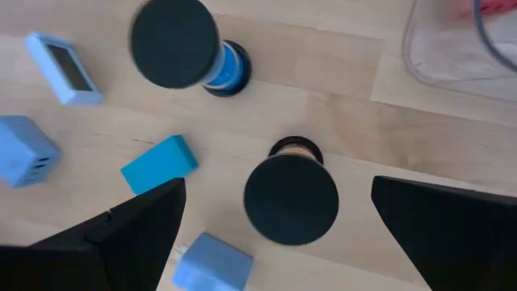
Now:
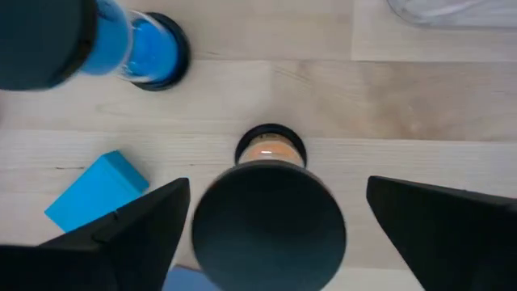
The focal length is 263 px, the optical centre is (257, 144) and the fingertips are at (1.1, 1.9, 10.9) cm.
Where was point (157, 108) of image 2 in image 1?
[218, 109]
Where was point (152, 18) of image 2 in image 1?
[230, 46]
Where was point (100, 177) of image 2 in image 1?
[165, 152]
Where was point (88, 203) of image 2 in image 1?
[153, 169]
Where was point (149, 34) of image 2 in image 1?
[228, 57]
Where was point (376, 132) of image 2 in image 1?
[382, 159]
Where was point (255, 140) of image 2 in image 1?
[286, 146]
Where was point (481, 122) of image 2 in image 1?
[466, 166]
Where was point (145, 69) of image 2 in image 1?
[220, 81]
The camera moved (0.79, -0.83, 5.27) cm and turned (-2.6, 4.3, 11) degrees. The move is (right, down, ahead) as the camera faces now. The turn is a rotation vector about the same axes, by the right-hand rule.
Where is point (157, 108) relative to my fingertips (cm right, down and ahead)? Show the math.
Match in image 1: (218, 109)
Lens distortion: small
With the camera's turn undone = (218, 109) rotated by (2.6, -4.3, -11) degrees = (190, 106)
Disparity in x = 190 − 157 = 33 px
Pixels from centre = 190 − 257 = -67 px
Depth = (focal length × move right − pixels from centre × move ahead) ÷ disparity = (263 × 0.79 − (-67) × 5.27) ÷ 33 = (207.77 − (-353.09)) ÷ 33 = 560.86 ÷ 33 = 17.0 cm
Right of the camera = (x − centre x) × depth ÷ focal length = (157 − 257) × 17.0 ÷ 263 = -6.5 cm
Down from the camera = (y − centre y) × depth ÷ focal length = (108 − 144) × 17.0 ÷ 263 = -2.3 cm
Offset = (right, down, depth) − fingertips = (-6.5, -2.3, 17.0) − (1.1, 1.9, 10.9) = (-7.6, -4.2, 6.1) cm
Between the fingers? no
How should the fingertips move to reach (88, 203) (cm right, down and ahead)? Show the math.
Match in image 1: (153, 169)
Lens distortion: small
With the camera's turn undone = (153, 169) rotated by (2.6, -4.3, -11) degrees = (136, 179)
Disparity in x = 136 − 88 = 48 px
Pixels from centre = 136 − 257 = -121 px
Depth = (focal length × move right − pixels from centre × move ahead) ÷ disparity = (263 × 0.79 − (-121) × 5.27) ÷ 48 = (207.77 − (-637.67)) ÷ 48 = 845.44 ÷ 48 = 17.6 cm
Right of the camera = (x − centre x) × depth ÷ focal length = (88 − 257) × 17.6 ÷ 263 = -11.3 cm
Down from the camera = (y − centre y) × depth ÷ focal length = (203 − 144) × 17.6 ÷ 263 = 3.9 cm
Offset = (right, down, depth) − fingertips = (-11.3, 3.9, 17.6) − (1.1, 1.9, 10.9) = (-12.4, 2.0, 6.7) cm
Between the fingers? no
